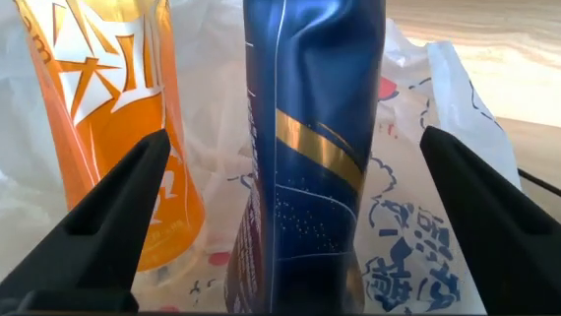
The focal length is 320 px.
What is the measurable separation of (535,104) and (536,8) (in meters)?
0.108

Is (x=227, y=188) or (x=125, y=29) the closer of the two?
(x=125, y=29)

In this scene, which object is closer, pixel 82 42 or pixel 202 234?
pixel 82 42

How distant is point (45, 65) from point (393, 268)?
0.175 metres

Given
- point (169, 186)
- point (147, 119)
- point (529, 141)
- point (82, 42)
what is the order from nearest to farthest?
point (82, 42)
point (147, 119)
point (169, 186)
point (529, 141)

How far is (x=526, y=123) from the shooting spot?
0.389m

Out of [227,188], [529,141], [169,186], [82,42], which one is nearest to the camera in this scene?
[82,42]

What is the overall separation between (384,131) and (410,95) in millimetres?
31

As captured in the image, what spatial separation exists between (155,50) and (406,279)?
6.14 inches

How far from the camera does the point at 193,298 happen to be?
158mm

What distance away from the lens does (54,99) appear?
11.5 centimetres

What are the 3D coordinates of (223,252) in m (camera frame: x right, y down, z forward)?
(-0.033, 0.055, 0.185)

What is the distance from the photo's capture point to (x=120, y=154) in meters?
0.126

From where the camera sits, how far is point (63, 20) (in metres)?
0.100

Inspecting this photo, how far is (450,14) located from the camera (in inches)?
14.91

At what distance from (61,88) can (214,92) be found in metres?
0.126

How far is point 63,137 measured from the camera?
12.2cm

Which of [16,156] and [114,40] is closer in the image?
[114,40]

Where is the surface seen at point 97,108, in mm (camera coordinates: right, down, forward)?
(-68, -18, 116)

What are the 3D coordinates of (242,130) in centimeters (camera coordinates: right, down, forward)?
(-3.1, -2.2, 25.4)

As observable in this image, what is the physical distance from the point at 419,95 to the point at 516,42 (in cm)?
26.5

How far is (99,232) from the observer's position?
7.3 centimetres

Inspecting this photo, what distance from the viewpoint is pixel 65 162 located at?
0.425 feet
